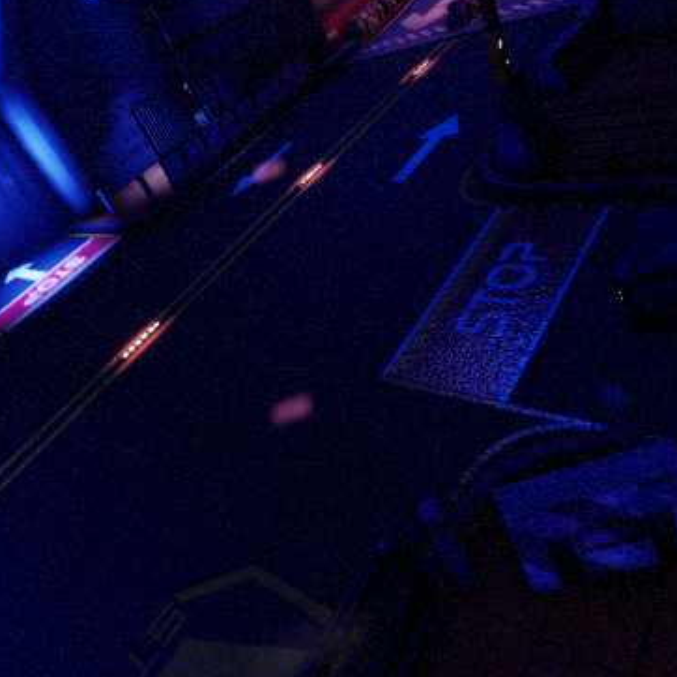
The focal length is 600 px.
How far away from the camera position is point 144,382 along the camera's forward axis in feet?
35.9

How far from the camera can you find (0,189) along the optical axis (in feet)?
66.3

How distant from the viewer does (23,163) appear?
1985cm

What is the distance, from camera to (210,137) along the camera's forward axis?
19.0 metres

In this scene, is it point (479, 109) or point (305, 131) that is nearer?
point (479, 109)

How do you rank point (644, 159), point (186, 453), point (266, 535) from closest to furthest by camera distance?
point (266, 535), point (186, 453), point (644, 159)

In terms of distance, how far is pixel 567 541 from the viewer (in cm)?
539

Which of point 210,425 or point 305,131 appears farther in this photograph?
point 305,131

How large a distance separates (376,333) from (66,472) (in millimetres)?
5613

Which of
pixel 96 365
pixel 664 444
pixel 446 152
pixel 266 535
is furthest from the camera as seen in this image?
pixel 446 152

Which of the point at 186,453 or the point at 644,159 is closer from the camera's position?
the point at 186,453

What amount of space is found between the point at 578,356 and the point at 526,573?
3088mm

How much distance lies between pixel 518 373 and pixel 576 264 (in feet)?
7.07

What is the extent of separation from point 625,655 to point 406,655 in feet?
5.52

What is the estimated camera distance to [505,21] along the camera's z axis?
1823 centimetres

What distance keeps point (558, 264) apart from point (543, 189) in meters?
1.93

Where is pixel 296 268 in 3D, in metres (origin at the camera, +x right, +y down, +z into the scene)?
(-0.89, -1.45, 11.92)

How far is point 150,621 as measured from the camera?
709 centimetres

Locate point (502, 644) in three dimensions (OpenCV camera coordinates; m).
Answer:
(1.31, 2.49, 5.43)

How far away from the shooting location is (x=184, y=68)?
20.3 m

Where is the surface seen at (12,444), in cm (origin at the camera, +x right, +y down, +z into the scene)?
(-627, 199, 1115)

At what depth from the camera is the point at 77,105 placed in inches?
766

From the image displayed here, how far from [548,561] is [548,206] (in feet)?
21.2
